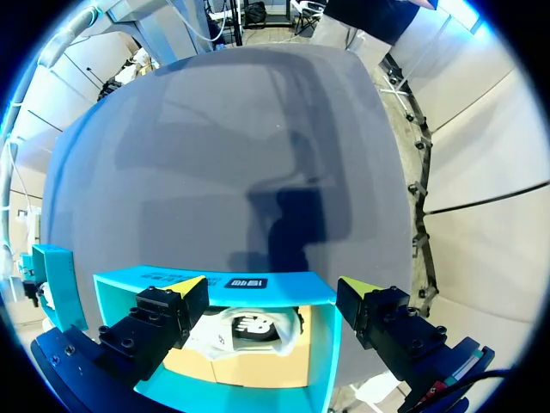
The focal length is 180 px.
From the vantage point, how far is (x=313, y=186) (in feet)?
1.080

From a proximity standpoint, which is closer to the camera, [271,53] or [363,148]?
[363,148]

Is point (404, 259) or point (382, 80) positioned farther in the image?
point (382, 80)

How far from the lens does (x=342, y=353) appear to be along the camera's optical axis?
28.1 cm

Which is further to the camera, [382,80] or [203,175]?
[382,80]

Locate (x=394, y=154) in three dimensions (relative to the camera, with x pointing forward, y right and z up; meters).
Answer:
(0.339, 0.278, 0.130)

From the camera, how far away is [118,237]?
320mm

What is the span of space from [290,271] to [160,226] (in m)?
0.273

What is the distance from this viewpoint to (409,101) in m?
1.244

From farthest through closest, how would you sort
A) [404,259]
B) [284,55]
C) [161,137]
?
[284,55] > [161,137] > [404,259]

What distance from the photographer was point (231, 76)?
0.372m

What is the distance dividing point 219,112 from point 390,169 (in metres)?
0.402

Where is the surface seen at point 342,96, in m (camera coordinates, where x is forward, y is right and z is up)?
(0.359, 0.169, 0.279)

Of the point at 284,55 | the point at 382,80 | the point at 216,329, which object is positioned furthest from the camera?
the point at 382,80

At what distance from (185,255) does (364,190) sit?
37.3 cm

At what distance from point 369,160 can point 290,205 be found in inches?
7.85

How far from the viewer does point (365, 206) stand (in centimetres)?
32.3

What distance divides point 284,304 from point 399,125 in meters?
1.717

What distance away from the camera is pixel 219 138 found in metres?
0.345

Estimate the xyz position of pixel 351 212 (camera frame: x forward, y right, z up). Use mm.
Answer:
(322, 148, -5)

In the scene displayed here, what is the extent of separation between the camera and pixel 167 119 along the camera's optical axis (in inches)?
14.09

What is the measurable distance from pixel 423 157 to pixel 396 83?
2.867ft

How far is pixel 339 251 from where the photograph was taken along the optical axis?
312mm
